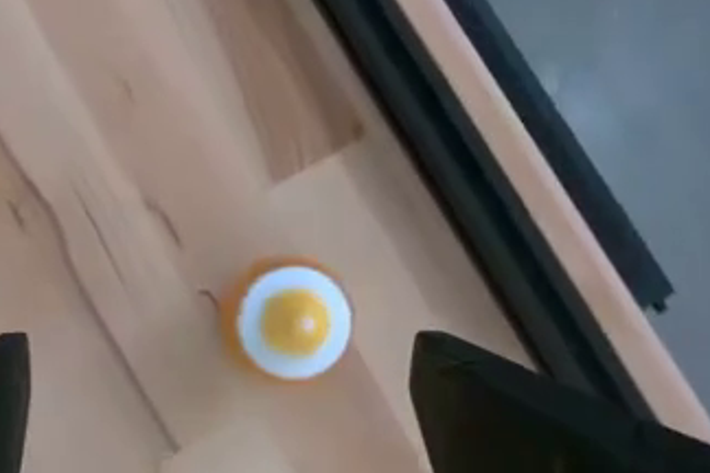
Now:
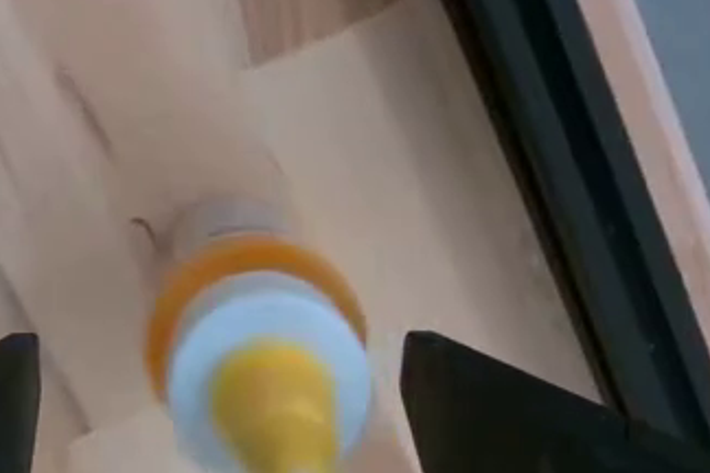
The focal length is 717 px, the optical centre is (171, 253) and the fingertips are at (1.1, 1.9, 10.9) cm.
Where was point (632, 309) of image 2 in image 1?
[553, 322]
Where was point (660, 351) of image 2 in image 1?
[580, 352]
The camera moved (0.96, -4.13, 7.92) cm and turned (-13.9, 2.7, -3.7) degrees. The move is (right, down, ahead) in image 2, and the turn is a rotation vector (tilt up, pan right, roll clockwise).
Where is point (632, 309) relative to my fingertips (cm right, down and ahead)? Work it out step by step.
Match in image 1: (553, 322)
Lens distortion: small
With the camera's turn undone = (553, 322) rotated by (13.9, -2.7, 3.7) degrees = (512, 171)
Shift in y = 171 - 309 = -138 px
Pixels from centre = 171 - 253 = -82 px
Depth = (focal length × move down - pixels from centre × move ahead) / shift = (717 × (-4.13) - (-82) × 7.92) / (-138) = (-2961.21 - (-649.44)) / (-138) = -2311.77 / (-138) = 16.8 cm
Right of the camera ≈ 11.0 cm
Down from the camera ≈ 1.3 cm
Offset = (right, down, depth) - fingertips = (11.0, 1.3, 16.8) - (1.1, 1.9, 10.9) = (9.9, -0.6, 5.9) cm
Between the fingers? no
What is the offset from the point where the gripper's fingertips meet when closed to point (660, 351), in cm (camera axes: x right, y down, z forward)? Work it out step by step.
Match in image 1: (580, 352)
Lens distortion: small
With the camera's turn undone = (580, 352) rotated by (13.9, -2.7, 3.7) degrees = (532, 201)
Shift in y = 201 - 351 = -150 px
Pixels from centre = 201 - 253 = -52 px
Depth = (focal length × move down - pixels from centre × move ahead) / shift = (717 × (-4.13) - (-52) × 7.92) / (-150) = (-2961.21 - (-411.84)) / (-150) = -2549.37 / (-150) = 17.0 cm
Right of the camera = (x - centre x) × depth / focal length = (660 - 171) × 17.0 / 717 = 11.6 cm
Down from the camera = (y - centre y) × depth / focal length = (351 - 253) × 17.0 / 717 = 2.3 cm
Offset = (right, down, depth) - fingertips = (11.6, 2.3, 17.0) - (1.1, 1.9, 10.9) = (10.5, 0.4, 6.1) cm
Between the fingers? no
